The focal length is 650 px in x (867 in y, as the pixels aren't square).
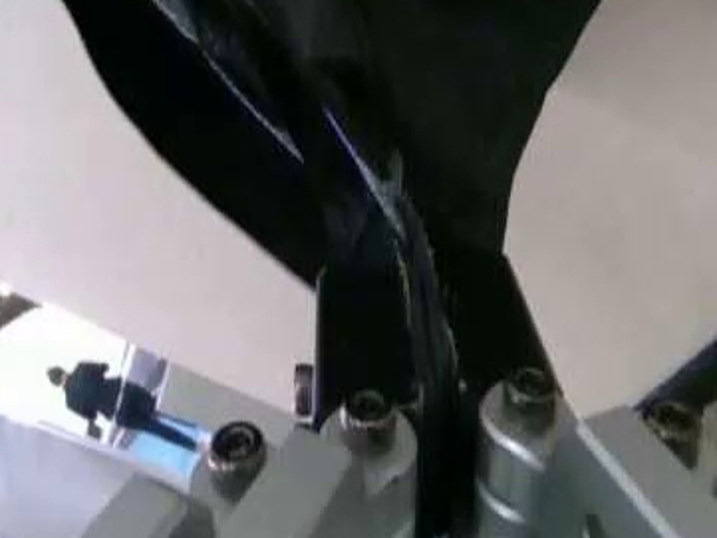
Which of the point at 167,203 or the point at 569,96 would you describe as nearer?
the point at 569,96

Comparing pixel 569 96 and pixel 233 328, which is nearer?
pixel 569 96

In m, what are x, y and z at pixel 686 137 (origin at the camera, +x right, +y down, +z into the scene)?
(0.231, -0.070, 0.464)

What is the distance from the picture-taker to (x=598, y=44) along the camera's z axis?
1.399 ft

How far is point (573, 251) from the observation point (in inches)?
21.42

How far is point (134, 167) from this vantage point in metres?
0.546

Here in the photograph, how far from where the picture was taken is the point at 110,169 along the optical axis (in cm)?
55.2

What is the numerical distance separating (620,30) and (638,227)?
0.476 ft

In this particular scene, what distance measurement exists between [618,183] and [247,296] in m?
0.345

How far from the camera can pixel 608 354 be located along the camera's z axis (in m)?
0.621

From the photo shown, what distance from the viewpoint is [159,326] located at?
690 millimetres

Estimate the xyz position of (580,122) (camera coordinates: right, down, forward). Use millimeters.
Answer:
(158, -79, 467)

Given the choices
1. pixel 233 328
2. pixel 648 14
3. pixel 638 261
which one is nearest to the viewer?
pixel 648 14

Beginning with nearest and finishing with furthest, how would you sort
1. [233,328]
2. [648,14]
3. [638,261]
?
[648,14] → [638,261] → [233,328]

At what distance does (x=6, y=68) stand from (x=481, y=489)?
515mm

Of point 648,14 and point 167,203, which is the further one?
point 167,203

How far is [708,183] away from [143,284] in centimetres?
50.4

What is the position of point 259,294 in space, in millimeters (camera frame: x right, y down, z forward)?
(-98, 19, 633)

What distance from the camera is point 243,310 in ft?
2.140

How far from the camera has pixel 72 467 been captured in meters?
1.232

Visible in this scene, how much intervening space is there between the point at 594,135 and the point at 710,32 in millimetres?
88

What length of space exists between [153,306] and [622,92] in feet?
1.531

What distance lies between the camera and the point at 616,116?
0.460 m
